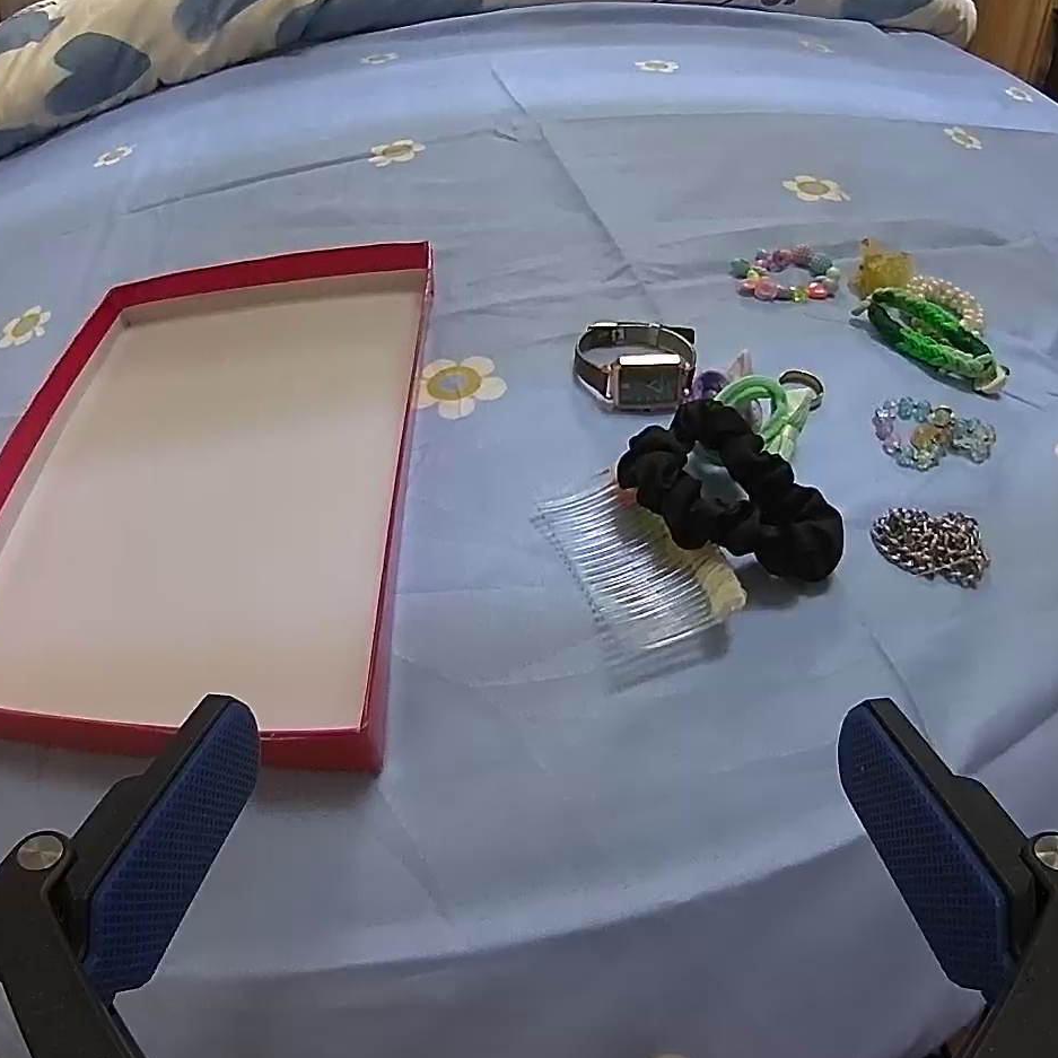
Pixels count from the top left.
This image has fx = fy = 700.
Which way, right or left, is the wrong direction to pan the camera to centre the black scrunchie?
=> Left
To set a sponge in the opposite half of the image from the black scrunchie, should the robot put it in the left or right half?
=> Left
